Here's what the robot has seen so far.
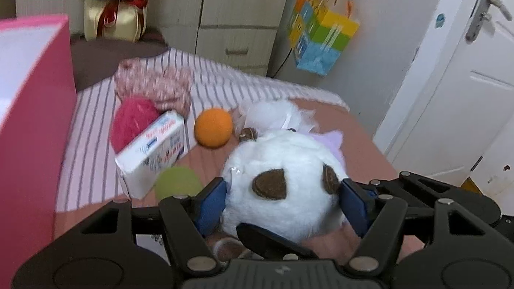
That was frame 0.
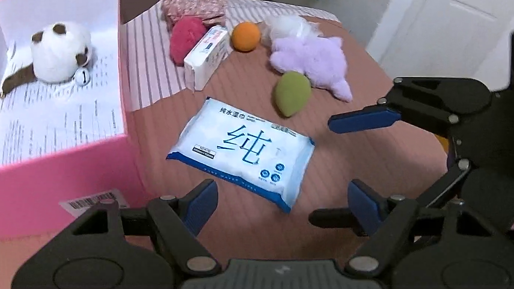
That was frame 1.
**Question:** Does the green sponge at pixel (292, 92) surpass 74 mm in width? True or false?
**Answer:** false

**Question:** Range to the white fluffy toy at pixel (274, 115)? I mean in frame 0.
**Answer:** approximately 286 mm

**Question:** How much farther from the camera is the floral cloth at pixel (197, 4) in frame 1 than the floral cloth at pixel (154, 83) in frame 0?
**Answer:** 71 mm

